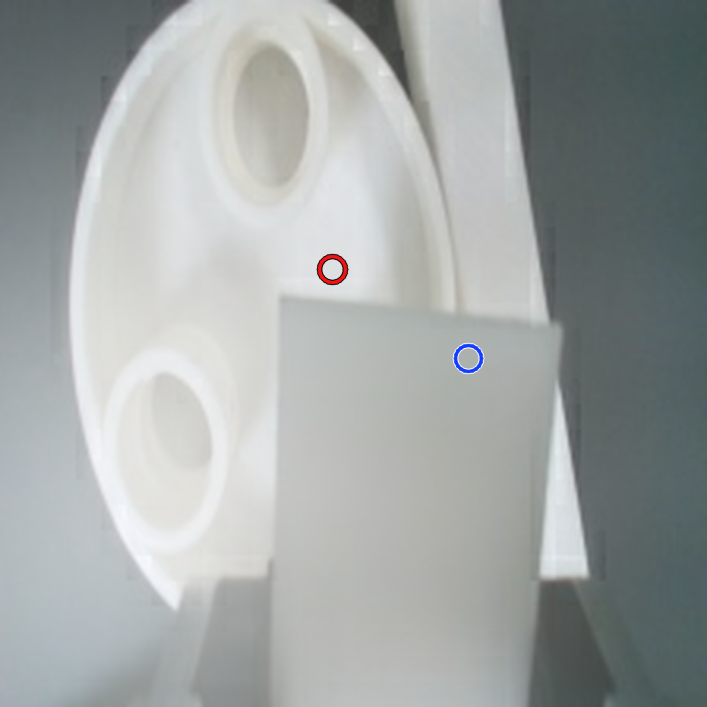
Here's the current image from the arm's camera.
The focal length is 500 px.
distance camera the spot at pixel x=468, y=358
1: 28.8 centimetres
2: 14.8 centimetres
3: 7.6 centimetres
3
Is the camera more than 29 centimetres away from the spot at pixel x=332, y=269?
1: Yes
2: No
2
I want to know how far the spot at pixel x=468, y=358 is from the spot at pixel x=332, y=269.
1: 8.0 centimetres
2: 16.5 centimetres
1
